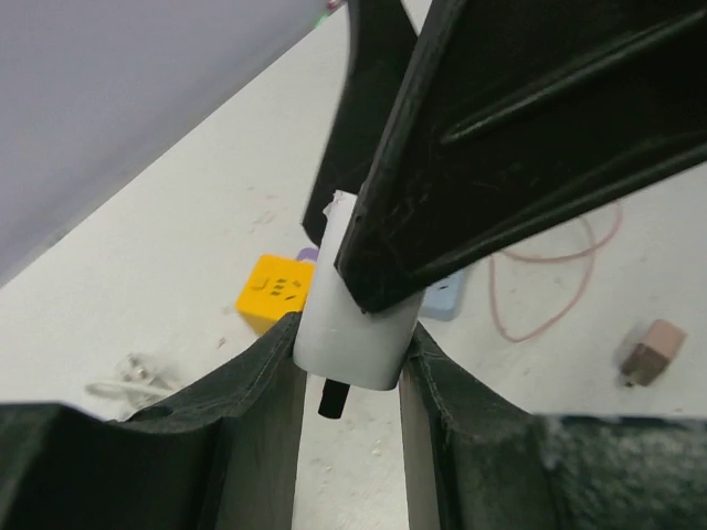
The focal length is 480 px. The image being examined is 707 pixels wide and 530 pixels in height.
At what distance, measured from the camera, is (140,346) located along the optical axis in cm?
50.6

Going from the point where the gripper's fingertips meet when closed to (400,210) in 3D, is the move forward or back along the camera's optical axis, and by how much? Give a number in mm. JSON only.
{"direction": "back", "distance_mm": 57}

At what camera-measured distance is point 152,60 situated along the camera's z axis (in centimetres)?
62.9

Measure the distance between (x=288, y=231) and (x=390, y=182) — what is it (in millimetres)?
474

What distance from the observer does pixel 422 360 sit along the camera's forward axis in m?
0.102

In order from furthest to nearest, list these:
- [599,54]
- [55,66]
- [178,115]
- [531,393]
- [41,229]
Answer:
[178,115] > [41,229] > [55,66] > [531,393] > [599,54]

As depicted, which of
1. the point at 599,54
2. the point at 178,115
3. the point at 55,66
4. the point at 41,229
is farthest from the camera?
the point at 178,115

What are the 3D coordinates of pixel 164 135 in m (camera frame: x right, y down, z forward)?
(-0.269, -0.184, 0.688)

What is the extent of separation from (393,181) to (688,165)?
0.053 metres

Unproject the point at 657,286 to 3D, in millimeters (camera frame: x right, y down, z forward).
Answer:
(294, 21, 447)

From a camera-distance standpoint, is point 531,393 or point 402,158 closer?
point 402,158

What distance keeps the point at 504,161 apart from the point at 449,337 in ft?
1.256

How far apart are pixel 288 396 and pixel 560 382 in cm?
39.5

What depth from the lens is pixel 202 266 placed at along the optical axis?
1.802 ft

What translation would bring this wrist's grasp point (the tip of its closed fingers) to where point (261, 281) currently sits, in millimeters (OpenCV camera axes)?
(-79, -5, 265)

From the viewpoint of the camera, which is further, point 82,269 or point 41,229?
point 41,229

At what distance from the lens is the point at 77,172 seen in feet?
2.055

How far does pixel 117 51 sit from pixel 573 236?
576mm

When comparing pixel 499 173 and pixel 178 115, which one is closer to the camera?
pixel 499 173

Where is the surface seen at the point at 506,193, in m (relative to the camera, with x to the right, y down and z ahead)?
(0.029, -0.014, 0.091)

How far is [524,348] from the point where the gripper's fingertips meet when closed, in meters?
0.334

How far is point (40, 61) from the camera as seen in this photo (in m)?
0.533

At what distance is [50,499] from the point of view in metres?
0.031

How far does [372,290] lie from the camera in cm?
9.6

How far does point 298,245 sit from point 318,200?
36.0 centimetres

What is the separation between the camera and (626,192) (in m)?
0.086

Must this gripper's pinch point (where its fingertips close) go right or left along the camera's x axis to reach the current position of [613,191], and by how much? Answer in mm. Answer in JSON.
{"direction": "right", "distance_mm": 48}
